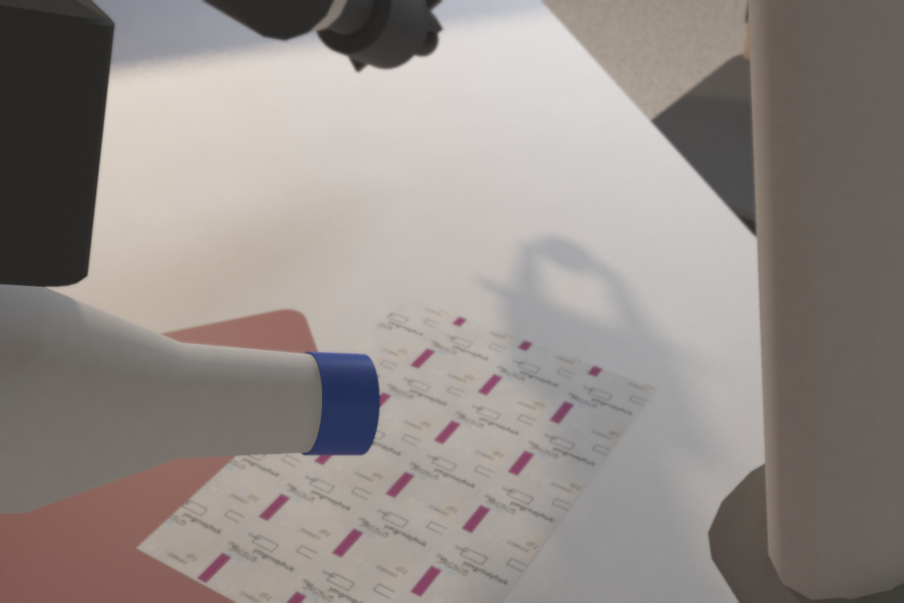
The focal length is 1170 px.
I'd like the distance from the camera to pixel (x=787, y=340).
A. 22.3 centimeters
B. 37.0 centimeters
B
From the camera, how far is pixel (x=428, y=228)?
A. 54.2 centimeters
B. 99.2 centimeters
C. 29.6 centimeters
B
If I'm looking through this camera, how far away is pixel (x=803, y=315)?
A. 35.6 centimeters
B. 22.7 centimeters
A
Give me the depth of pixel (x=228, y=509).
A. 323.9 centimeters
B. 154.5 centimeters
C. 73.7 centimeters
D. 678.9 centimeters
C
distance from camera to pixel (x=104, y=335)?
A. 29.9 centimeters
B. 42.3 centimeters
A
